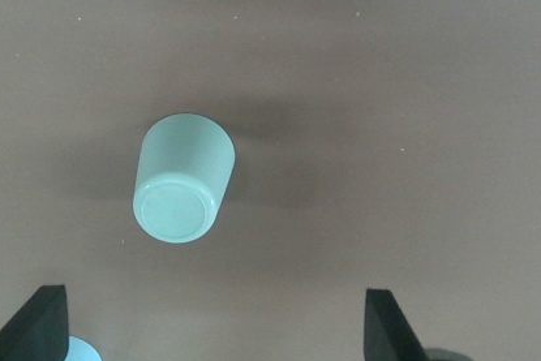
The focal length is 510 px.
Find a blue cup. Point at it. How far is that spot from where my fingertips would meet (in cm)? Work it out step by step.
Where the fingertips would meet: at (221, 300), depth ≈ 16.4 cm
Blue cup: at (187, 160), depth ≈ 34.6 cm
Ahead = object depth − fingertip depth = 34.6 − 16.4 = 18.2 cm
Right of the fingertips ≈ -3.6 cm
Down from the fingertips ≈ -2.9 cm
Distance = √(ahead² + right² + down²) = √(18.2² + (-3.6)² + (-2.9)²) = 18.8 cm
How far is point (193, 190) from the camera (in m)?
0.332
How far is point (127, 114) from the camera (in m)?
0.403
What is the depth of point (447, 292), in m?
0.468
